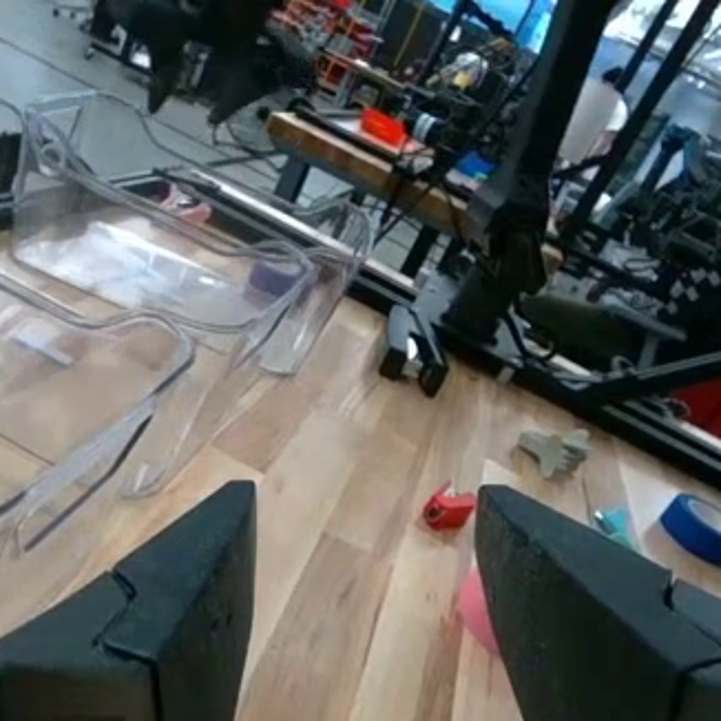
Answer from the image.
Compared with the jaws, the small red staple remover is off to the right.
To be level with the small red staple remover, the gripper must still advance 12 inches.
